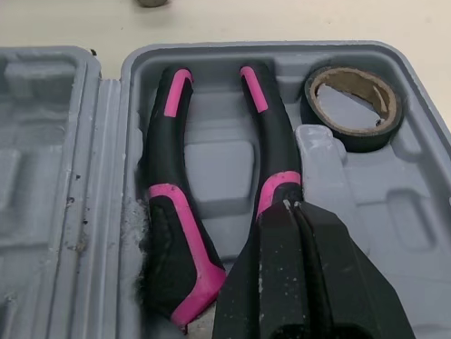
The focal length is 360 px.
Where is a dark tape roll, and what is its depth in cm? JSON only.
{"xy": [350, 80], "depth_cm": 15.5}
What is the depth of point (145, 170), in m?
0.119
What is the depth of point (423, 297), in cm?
10.9
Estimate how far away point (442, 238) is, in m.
0.121
